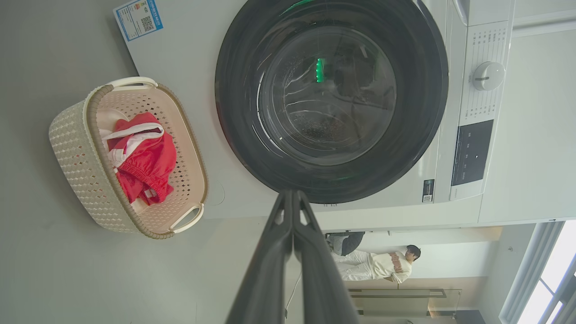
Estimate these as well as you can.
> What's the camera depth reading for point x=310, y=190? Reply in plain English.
Along the camera's viewing axis, point x=310, y=190 is 51.8 centimeters out.
